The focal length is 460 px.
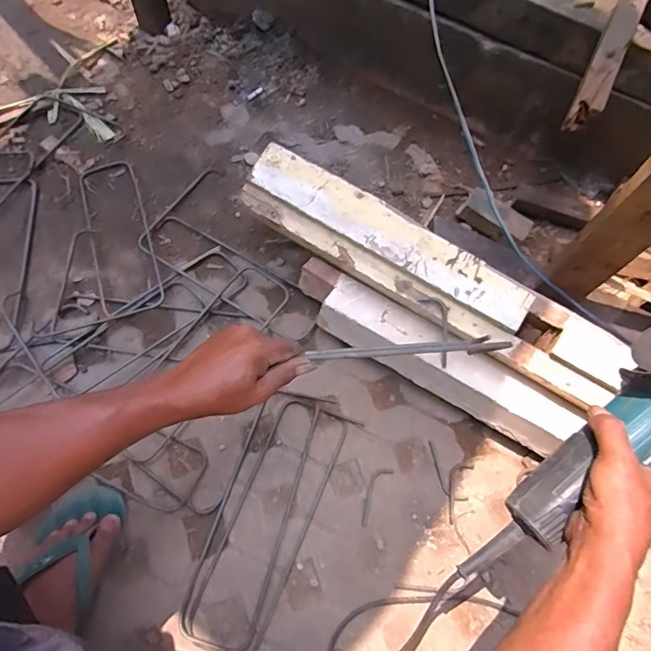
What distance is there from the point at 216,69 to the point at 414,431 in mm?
835

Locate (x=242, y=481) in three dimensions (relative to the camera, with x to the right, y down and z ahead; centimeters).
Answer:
(-12.4, 23.2, 68.8)

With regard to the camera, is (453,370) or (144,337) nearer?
(453,370)

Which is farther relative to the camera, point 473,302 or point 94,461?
point 473,302

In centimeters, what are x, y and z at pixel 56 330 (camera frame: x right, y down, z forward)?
(-43.5, 0.8, 74.9)

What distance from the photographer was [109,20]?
103.2 centimetres

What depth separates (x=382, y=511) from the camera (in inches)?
26.88

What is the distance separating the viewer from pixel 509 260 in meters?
0.814

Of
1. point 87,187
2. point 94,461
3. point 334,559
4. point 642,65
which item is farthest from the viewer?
point 87,187

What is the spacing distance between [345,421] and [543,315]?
1.083 feet

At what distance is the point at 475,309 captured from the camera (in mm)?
668

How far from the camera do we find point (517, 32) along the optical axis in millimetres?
781

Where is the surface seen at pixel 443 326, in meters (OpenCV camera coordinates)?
(0.174, 0.001, 0.684)

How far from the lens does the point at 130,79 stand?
3.183 ft

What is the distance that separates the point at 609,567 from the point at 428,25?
88.4 centimetres

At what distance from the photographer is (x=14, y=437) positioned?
1.140 feet

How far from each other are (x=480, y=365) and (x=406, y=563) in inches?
11.90

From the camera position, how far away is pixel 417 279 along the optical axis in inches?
27.01

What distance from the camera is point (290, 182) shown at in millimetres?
722

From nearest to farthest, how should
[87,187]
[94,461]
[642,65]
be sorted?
[94,461], [642,65], [87,187]

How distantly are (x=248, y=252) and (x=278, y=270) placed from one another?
0.066 m

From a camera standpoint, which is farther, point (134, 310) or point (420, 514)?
point (134, 310)

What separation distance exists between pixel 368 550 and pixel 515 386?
31.9 cm
